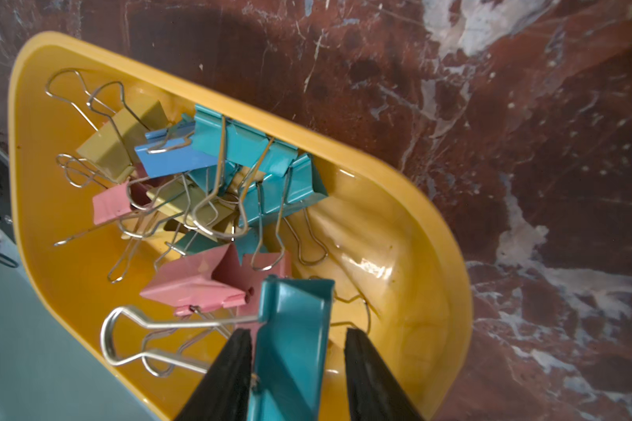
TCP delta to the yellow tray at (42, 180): Left: 167 mm; up: 15 mm; forward: 93 mm
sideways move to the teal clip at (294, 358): Left: 1 mm
